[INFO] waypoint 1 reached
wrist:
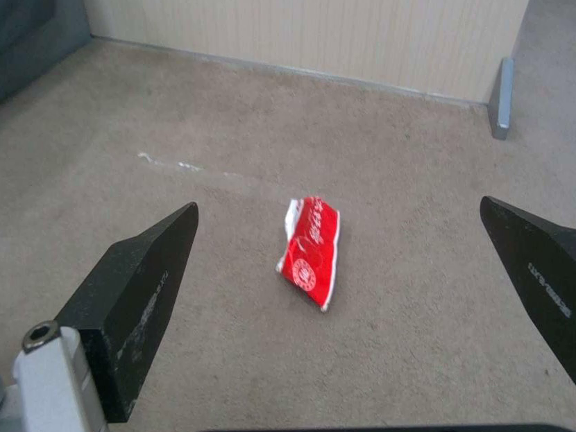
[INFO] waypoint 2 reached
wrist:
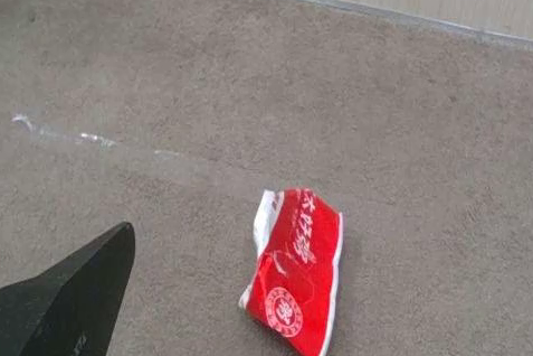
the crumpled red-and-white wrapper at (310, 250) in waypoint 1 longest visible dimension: 15.1 centimeters
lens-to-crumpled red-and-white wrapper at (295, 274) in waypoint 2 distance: 53.5 centimeters
